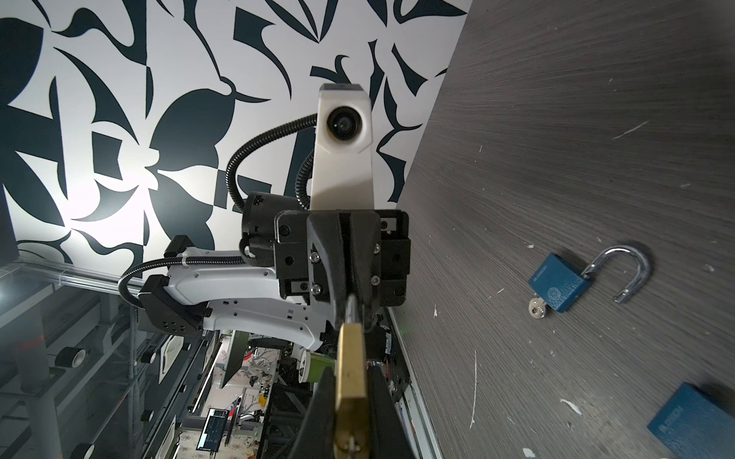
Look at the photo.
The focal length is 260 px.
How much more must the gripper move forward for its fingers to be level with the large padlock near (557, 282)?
Approx. 11.8cm.
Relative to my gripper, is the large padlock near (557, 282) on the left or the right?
Right.
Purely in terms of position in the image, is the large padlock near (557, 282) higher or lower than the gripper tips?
Higher.
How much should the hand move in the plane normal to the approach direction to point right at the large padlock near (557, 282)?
18.2cm to the right, then 5.0cm down.
